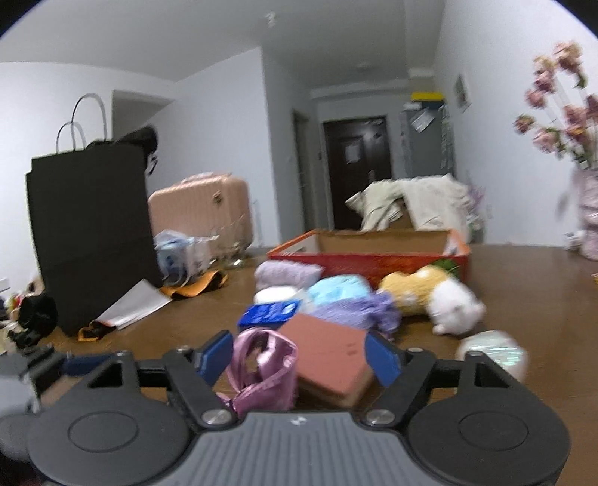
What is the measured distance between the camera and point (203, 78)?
272.4 centimetres

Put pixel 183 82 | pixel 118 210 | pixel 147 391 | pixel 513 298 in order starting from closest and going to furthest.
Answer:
pixel 147 391 → pixel 513 298 → pixel 118 210 → pixel 183 82

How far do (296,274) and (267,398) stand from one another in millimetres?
286

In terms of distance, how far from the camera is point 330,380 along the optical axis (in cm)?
19.8

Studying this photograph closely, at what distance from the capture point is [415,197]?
1.17 metres

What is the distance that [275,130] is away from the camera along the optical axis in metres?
2.90

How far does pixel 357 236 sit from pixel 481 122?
68.87 inches

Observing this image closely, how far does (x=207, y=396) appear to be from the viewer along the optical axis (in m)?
0.07

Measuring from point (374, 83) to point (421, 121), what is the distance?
184.4 cm

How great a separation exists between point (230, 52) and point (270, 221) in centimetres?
214.5

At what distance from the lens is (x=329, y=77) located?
3543 mm

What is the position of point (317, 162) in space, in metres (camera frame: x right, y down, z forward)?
(0.297, -1.825, 4.442)

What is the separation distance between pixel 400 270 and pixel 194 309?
33.8cm

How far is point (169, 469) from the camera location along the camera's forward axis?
0.04 metres

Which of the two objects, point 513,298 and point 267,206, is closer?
point 513,298

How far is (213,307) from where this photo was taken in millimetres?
452

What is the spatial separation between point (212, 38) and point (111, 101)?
127.5 centimetres

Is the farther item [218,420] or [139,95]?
[139,95]

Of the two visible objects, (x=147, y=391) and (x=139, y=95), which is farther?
(x=139, y=95)

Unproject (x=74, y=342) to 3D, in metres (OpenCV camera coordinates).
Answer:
(-0.384, 0.123, 0.344)

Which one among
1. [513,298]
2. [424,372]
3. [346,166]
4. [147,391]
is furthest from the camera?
[346,166]

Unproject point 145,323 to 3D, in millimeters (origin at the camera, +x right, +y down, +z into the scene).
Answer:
(-256, 88, 406)

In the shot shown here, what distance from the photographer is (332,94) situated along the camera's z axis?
4.02m
